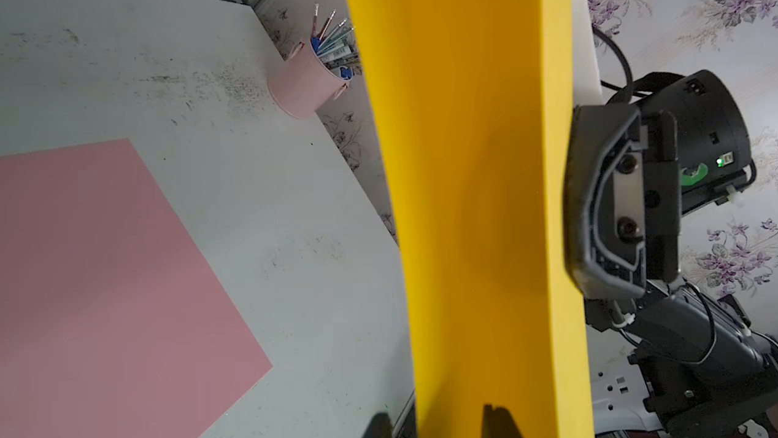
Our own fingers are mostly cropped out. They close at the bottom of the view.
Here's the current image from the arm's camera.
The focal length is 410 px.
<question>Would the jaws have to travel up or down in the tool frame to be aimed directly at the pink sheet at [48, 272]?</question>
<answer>down</answer>
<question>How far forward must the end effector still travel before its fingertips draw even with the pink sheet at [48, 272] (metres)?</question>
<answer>0.230</answer>
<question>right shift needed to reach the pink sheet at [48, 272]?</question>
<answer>Nope</answer>
